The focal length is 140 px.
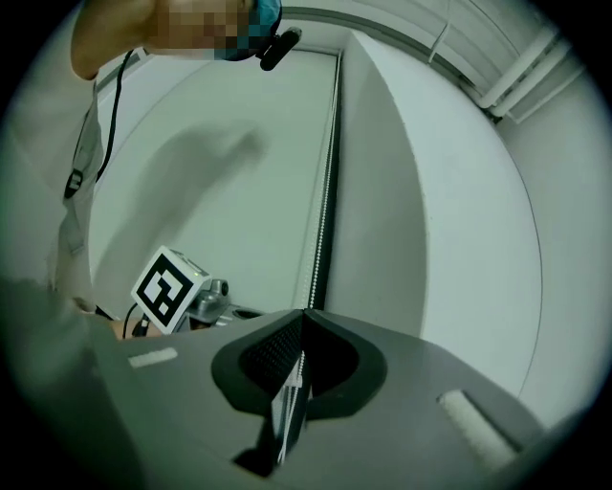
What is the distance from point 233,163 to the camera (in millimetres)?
304

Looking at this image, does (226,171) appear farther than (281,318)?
Yes

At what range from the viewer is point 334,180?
32.7 centimetres

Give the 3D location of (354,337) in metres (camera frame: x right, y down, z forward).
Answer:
(0.025, 0.051, 0.066)

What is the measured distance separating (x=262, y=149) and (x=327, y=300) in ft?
1.26

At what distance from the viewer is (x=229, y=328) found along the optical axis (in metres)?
0.07

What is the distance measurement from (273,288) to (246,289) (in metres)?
0.05

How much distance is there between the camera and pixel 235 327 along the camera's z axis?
0.07m

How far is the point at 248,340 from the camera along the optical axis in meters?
0.06

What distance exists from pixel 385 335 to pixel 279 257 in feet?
0.77

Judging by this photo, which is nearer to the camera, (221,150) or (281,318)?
(281,318)

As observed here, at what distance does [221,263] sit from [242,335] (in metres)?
0.24

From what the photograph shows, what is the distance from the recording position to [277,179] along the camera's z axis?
30.9cm

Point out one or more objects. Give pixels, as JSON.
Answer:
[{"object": "bead chain", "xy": [302, 366]}]

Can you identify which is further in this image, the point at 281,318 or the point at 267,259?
the point at 267,259

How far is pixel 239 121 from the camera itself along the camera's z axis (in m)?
0.34

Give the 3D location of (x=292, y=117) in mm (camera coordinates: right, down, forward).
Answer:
(-45, -377, 359)

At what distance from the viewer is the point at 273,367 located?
0.229ft
